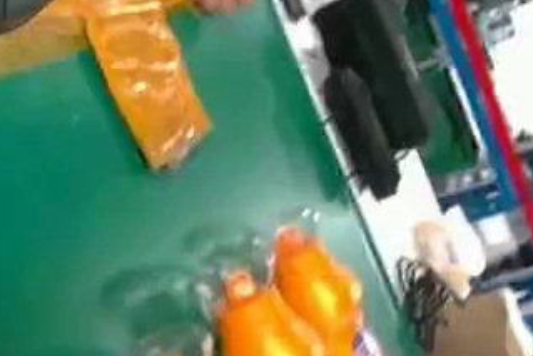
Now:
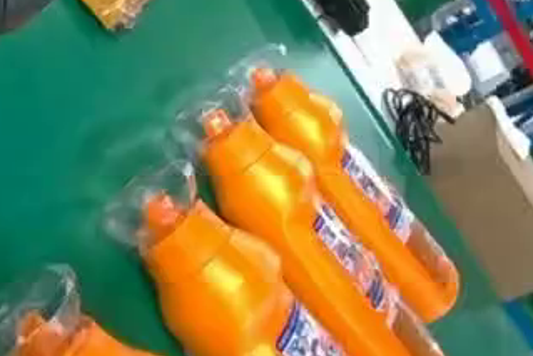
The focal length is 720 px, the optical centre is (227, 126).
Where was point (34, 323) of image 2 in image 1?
out of view
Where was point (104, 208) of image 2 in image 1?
out of view
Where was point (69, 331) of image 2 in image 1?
out of view
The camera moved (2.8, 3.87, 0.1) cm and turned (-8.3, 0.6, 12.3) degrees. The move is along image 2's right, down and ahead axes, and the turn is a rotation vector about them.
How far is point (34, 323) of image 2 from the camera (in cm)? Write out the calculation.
Same point in image 1: out of view, so can't triangulate
Depth ≈ 28.6 cm
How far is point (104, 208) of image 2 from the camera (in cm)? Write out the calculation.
Same point in image 1: out of view, so can't triangulate
Depth ≈ 43.6 cm
